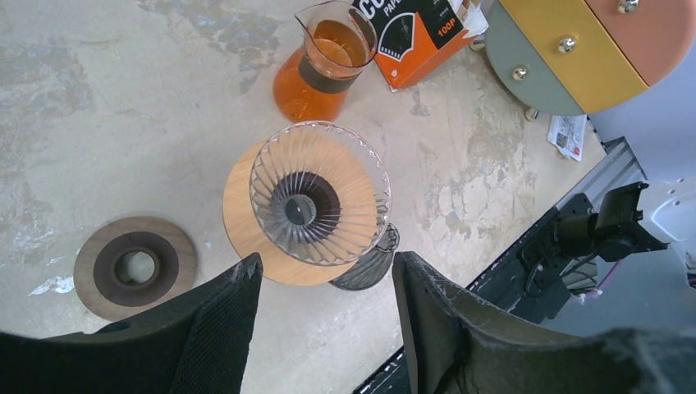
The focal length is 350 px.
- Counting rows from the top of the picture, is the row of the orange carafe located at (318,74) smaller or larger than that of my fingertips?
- smaller
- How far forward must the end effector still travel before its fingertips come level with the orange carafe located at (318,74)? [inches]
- ~9.7 in
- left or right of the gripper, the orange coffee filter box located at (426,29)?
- right
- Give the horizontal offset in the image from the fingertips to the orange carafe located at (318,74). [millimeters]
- 27 mm left
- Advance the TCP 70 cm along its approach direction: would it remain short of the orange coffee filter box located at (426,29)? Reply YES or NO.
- NO
